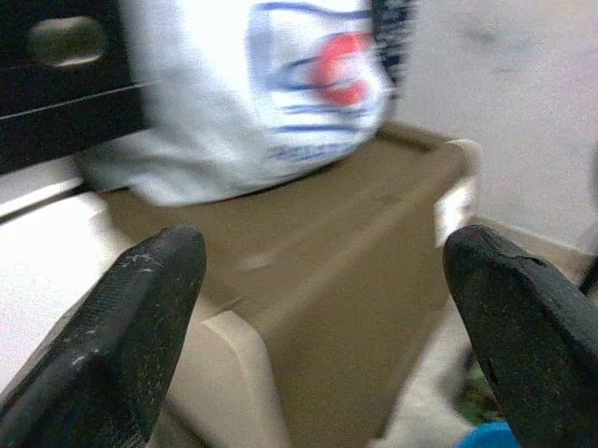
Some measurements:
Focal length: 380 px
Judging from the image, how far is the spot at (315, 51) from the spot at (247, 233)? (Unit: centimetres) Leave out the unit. 16.1
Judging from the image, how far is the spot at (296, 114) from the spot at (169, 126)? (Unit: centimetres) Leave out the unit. 10.7
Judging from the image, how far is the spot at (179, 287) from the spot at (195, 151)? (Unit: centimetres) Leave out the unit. 22.7
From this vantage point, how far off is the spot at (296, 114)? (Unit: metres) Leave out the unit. 0.329
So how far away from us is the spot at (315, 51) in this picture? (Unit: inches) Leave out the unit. 12.3
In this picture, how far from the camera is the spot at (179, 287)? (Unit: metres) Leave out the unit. 0.082
